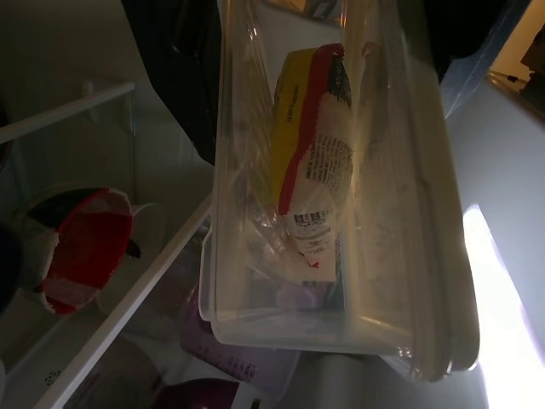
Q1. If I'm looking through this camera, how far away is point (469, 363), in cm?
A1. 5.7

